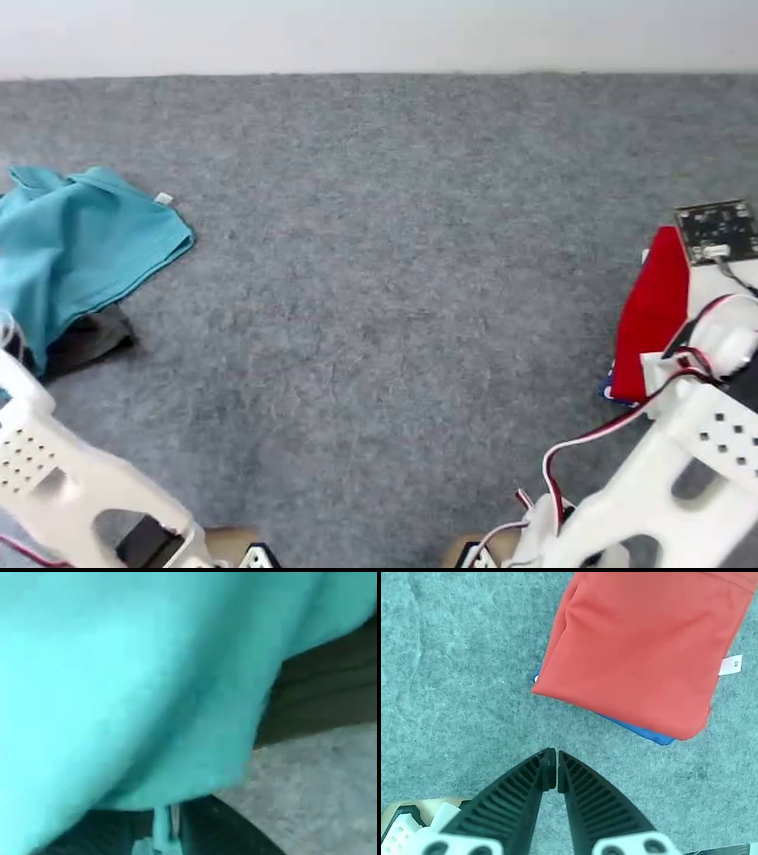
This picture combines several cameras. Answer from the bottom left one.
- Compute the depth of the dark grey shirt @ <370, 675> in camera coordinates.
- 0.113 m.
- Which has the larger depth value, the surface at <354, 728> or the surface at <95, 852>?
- The surface at <354, 728>.
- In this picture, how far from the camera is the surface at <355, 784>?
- 0.140 m.
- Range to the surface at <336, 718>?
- 0.120 m.
